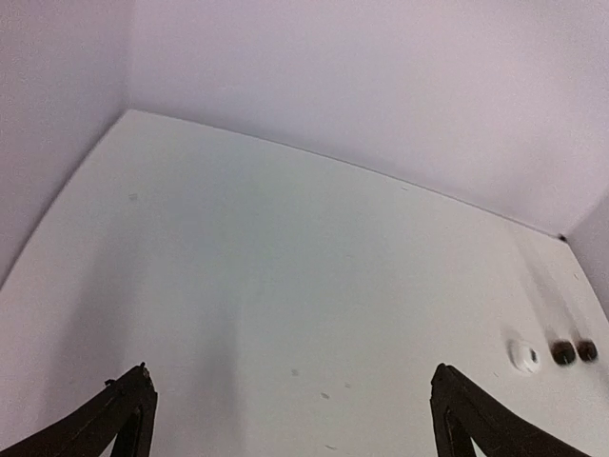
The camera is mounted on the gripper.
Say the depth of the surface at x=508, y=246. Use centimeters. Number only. 55.1
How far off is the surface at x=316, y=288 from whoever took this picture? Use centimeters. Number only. 34.3
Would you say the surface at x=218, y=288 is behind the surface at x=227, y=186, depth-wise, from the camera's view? no
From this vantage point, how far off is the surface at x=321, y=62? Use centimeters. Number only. 44.5
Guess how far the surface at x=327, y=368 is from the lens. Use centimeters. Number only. 28.0
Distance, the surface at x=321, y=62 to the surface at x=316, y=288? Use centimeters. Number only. 32.8
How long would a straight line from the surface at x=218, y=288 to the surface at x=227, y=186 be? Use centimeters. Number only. 15.4
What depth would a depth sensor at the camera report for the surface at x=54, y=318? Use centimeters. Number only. 22.0
